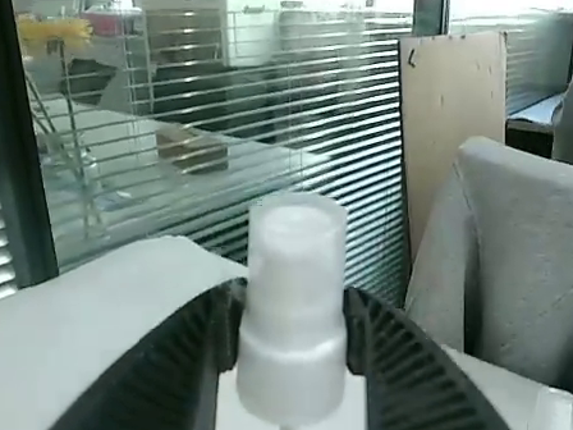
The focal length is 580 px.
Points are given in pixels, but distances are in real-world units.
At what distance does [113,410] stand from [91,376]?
0.48m

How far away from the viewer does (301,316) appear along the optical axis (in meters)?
0.12

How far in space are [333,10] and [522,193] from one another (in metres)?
0.58

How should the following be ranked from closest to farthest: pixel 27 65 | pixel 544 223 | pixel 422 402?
pixel 422 402 < pixel 544 223 < pixel 27 65

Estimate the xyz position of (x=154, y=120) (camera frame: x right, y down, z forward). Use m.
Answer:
(-0.174, -0.124, 0.766)

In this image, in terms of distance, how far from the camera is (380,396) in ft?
0.31

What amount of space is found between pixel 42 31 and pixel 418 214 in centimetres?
75.8

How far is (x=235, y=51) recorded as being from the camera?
83.0 cm

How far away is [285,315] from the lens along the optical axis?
0.397 ft

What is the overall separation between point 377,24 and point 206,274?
59.2cm

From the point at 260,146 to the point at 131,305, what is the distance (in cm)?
36.6

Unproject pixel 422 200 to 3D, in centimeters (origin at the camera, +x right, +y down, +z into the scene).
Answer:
(27.2, -2.9, 113.7)

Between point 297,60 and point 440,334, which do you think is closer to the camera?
point 440,334

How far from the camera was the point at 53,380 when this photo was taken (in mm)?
527

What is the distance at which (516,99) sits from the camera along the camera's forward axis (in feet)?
4.90

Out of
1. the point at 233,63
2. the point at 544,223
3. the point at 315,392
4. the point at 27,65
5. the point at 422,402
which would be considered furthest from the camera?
the point at 233,63

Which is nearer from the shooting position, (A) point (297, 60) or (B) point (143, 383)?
(B) point (143, 383)

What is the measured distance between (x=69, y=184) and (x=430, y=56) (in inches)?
26.36

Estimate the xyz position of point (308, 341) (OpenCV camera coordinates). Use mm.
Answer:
(5, 27, 123)

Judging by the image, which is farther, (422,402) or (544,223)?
(544,223)

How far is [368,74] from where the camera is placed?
1.05 metres

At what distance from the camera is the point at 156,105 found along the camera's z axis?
2.500 feet

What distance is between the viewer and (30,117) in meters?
0.62
